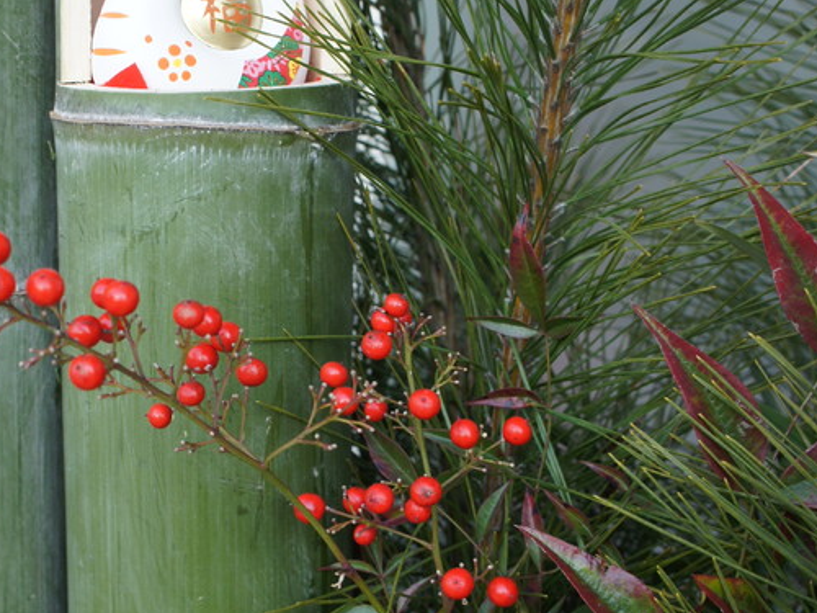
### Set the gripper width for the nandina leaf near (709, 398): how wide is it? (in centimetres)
1.6cm

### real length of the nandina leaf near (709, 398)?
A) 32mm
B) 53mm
B

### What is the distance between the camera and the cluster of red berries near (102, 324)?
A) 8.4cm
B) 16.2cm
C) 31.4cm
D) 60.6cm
D

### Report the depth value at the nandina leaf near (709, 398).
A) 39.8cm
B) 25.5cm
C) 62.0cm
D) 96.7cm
C

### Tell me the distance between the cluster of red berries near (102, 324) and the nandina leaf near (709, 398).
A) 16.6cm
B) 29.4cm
A

